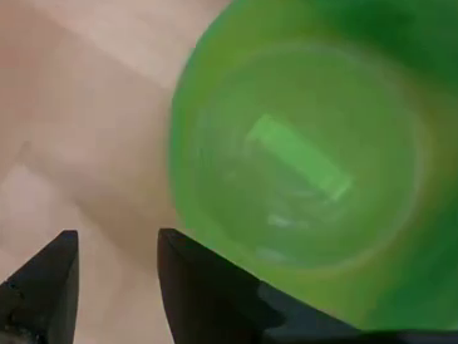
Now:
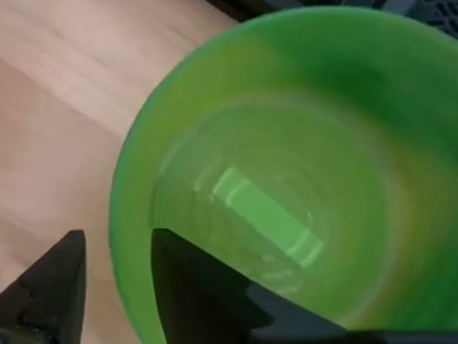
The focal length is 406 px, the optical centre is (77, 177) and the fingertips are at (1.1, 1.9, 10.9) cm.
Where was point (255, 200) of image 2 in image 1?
[290, 138]
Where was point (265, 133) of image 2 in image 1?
[297, 76]
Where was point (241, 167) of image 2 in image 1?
[275, 113]
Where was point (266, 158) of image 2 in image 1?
[299, 99]
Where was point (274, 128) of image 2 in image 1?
[305, 71]
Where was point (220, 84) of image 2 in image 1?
[257, 29]
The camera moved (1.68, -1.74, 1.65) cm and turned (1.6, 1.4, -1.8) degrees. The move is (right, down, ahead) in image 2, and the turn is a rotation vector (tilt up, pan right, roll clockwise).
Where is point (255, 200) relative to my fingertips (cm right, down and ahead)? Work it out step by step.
Match in image 1: (290, 138)
Lens distortion: small
With the camera's turn undone = (290, 138) rotated by (-1.6, -1.4, 1.8) degrees = (278, 156)
Parallax in y = 156 − 200 = -44 px
Pixels from centre = 156 − 177 = -21 px
Depth = (focal length × move down − pixels from centre × move ahead) ÷ parallax = (406 × (-1.74) − (-21) × 1.65) ÷ (-44) = (-706.44 − (-34.65)) ÷ (-44) = -671.79 ÷ (-44) = 15.3 cm
Right of the camera = (x − centre x) × depth ÷ focal length = (255 − 77) × 15.3 ÷ 406 = 6.7 cm
Down from the camera = (y − centre y) × depth ÷ focal length = (200 − 177) × 15.3 ÷ 406 = 0.9 cm
From the fingertips = (right, down, depth) − fingertips = (6.7, 0.9, 15.3) − (1.1, 1.9, 10.9) = (5.6, -1.0, 4.4) cm
Would the fingertips close on that exact spot? no
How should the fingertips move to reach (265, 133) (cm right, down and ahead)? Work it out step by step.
Match in image 1: (297, 76)
Lens distortion: small
With the camera's turn undone = (297, 76) rotated by (-1.6, -1.4, 1.8) degrees = (286, 96)
Parallax in y = 96 − 133 = -37 px
Pixels from centre = 96 − 177 = -81 px
Depth = (focal length × move down − pixels from centre × move ahead) ÷ parallax = (406 × (-1.74) − (-81) × 1.65) ÷ (-37) = (-706.44 − (-133.65)) ÷ (-37) = -572.79 ÷ (-37) = 15.5 cm
Right of the camera = (x − centre x) × depth ÷ focal length = (265 − 77) × 15.5 ÷ 406 = 7.2 cm
Down from the camera = (y − centre y) × depth ÷ focal length = (133 − 177) × 15.5 ÷ 406 = -1.7 cm
From the fingertips = (right, down, depth) − fingertips = (7.2, -1.7, 15.5) − (1.1, 1.9, 10.9) = (6.1, -3.6, 4.6) cm
Would the fingertips close on that exact spot? no
